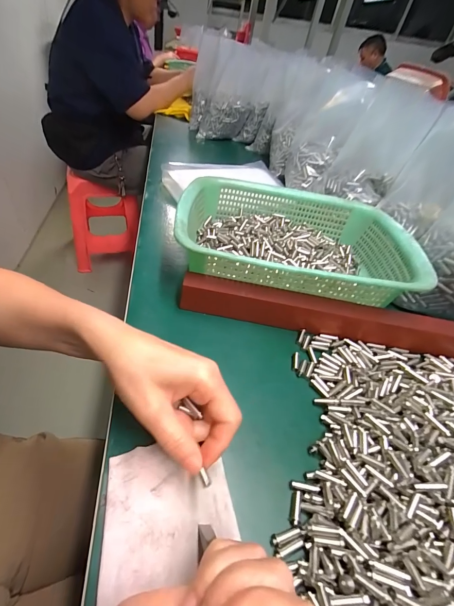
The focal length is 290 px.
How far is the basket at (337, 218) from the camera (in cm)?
38.9
